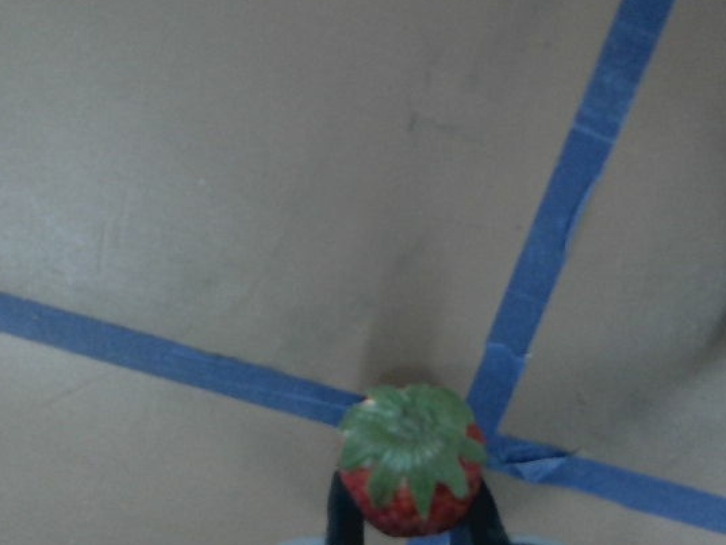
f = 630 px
What's the camera's distance to the spot at pixel (x=391, y=23) (cm)? Format: JSON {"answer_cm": 12.5}
What's the camera's distance to the spot at pixel (x=718, y=8) (cm)? Format: JSON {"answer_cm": 12.3}
What's the camera's distance to the spot at pixel (x=633, y=398) (cm)? Format: JSON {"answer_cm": 14.6}
What's the camera's distance to the spot at pixel (x=200, y=423) (cm)? Format: JSON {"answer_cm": 15.0}
What's the camera's distance to the spot at pixel (x=467, y=73) (cm)? Format: JSON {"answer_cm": 12.7}
What's the camera's distance to the spot at pixel (x=454, y=260) (cm)? Format: JSON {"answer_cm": 13.8}
Does the spot at pixel (x=344, y=103) lie beyond 30 cm of the camera? Format: JSON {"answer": false}
